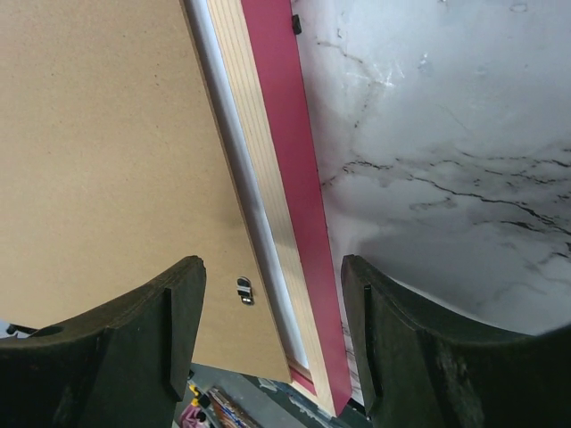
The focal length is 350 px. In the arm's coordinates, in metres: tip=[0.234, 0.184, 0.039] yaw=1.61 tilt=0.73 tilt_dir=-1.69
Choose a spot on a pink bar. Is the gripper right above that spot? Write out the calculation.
Pink bar: at (268, 18)
Spot straight below the gripper: (283, 253)
Offset right in the image ≈ -0.011 m
Offset up in the image ≈ 0.089 m
Image right, in the arm's axes = (cos(yaw), sin(yaw)) = (cos(1.61), sin(1.61)) = (-0.039, 0.999)
Image up, in the arm's axes = (-sin(yaw), cos(yaw)) = (-0.999, -0.039)
Move = offset right × image right + offset up × image up = -0.011 × (-0.039, 0.999) + 0.089 × (-0.999, -0.039) = (-0.088, -0.014) m
New position = tip + move = (0.234, 0.184) + (-0.088, -0.014) = (0.146, 0.170) m
Length of the move = √((-0.088)² + (-0.014)²) = 0.089 m
Lined up (within 0.02 m)? 0.089 ≥ 0.02, so no
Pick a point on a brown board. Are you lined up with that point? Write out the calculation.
Brown board: at (82, 222)
Spot straight below the gripper: (283, 253)
Offset right in the image ≈ -0.150 m
Offset up in the image ≈ -0.049 m, after correcting for the viewing angle (in raw pixels, the point is above the landing spot)
Image right, in the arm's axes = (cos(yaw), sin(yaw)) = (cos(1.61), sin(1.61)) = (-0.039, 0.999)
Image up, in the arm's axes = (-sin(yaw), cos(yaw)) = (-0.999, -0.039)
Move = offset right × image right + offset up × image up = -0.150 × (-0.039, 0.999) + (-0.049) × (-0.999, -0.039) = (0.055, -0.148) m
New position = tip + move = (0.234, 0.184) + (0.055, -0.148) = (0.289, 0.036) m
Length of the move = √(0.055² + (-0.148)²) = 0.158 m
Lined up (within 0.02 m)? 0.158 ≥ 0.02, so no
